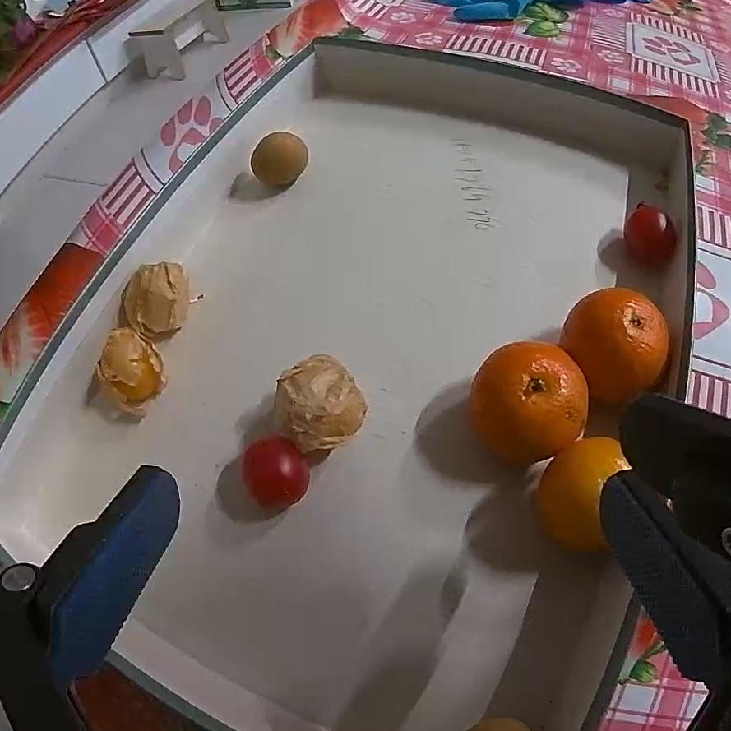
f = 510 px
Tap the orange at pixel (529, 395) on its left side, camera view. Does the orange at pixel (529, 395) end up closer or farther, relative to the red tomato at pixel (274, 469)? Farther.
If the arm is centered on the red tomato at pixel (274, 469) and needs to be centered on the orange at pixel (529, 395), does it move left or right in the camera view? Right.
